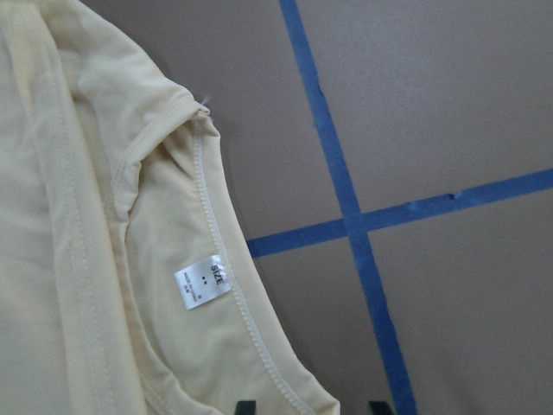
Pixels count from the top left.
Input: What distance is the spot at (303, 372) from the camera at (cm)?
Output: 18.6
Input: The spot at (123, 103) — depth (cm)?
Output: 23.9
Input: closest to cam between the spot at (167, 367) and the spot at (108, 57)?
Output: spot at (167, 367)
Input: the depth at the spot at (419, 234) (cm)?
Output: 20.3
